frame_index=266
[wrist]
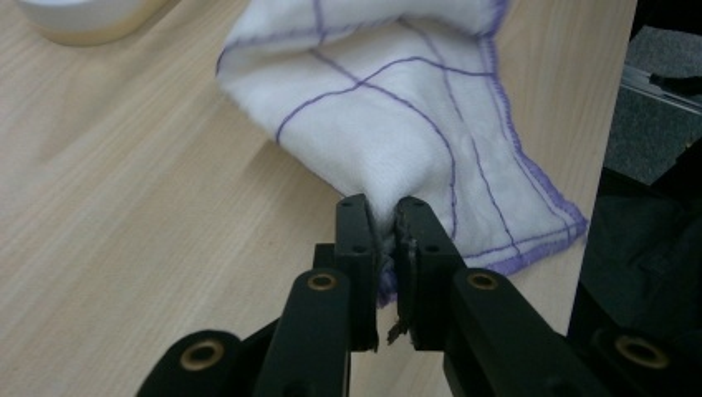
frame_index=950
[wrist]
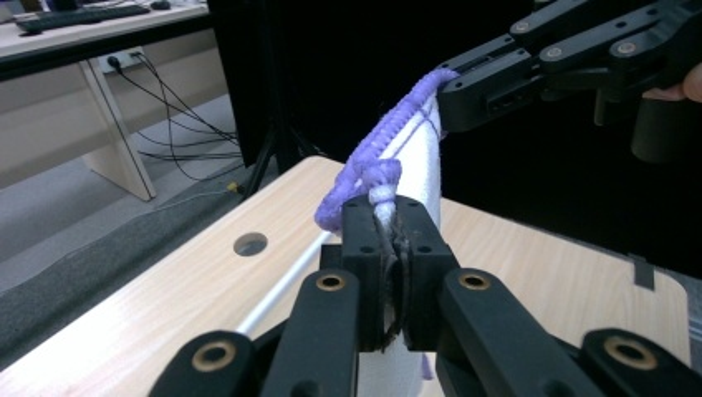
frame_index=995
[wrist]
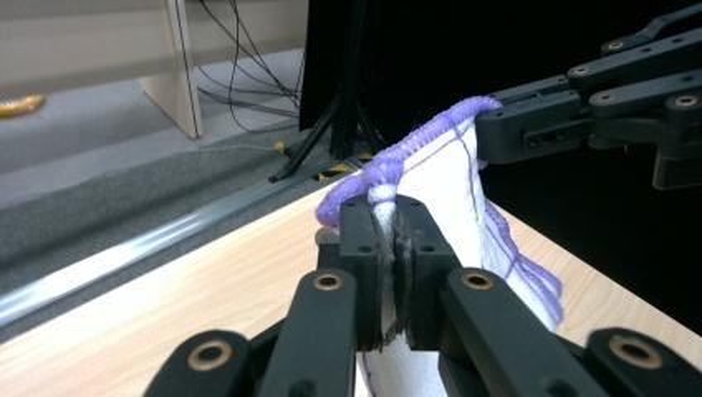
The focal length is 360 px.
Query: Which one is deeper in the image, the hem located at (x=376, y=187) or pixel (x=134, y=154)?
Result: It would be pixel (x=134, y=154).
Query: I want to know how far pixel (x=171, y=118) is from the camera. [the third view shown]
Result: Around 1.707 m.
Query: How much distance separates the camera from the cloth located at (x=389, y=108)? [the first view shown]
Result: Close to 0.145 m.
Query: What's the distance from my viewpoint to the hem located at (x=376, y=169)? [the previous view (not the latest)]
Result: Somewhere near 0.110 m.
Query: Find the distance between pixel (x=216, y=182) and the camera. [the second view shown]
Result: Somewhere near 1.750 m.
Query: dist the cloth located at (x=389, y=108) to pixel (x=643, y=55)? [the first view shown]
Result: Straight line: 1.435 m.
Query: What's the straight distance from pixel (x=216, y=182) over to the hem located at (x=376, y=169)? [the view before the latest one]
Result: They're about 1.772 m apart.
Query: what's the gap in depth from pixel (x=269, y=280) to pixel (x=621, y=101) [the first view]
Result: Close to 0.912 m.
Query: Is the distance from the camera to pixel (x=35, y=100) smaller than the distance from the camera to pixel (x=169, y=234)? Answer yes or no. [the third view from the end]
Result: no
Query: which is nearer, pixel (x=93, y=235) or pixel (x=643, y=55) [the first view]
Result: Pixel (x=93, y=235) is nearer the lens.
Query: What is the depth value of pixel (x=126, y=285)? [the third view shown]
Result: I'd say 0.370 m.
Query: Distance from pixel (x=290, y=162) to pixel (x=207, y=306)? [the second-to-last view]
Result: 1.233 m or so.
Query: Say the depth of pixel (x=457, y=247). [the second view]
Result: Estimated at 0.506 m.
